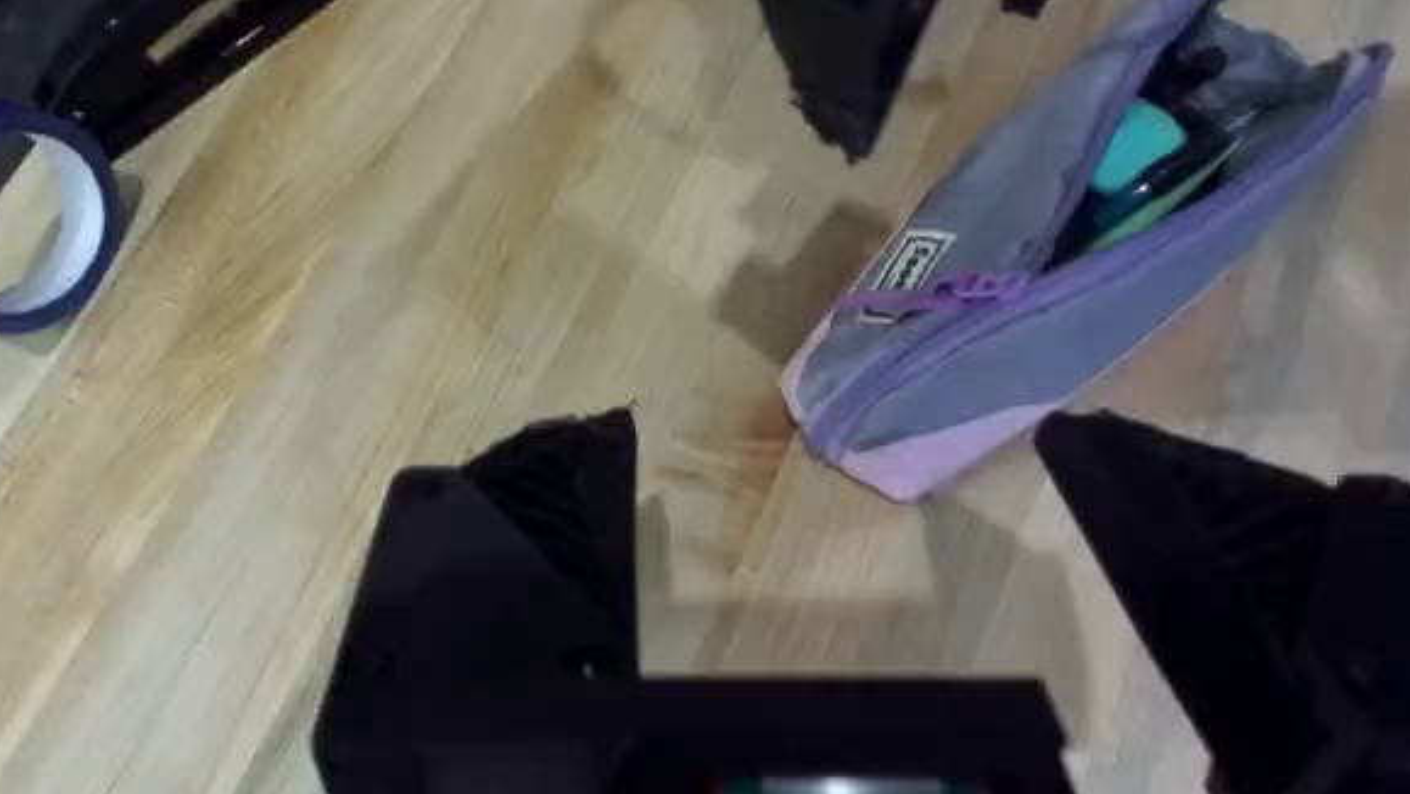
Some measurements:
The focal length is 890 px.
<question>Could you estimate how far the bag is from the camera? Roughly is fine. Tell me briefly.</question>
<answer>27 cm or so.</answer>
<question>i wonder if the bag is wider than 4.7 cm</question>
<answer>Yes</answer>
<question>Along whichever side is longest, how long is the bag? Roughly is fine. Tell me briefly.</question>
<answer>around 23 cm</answer>
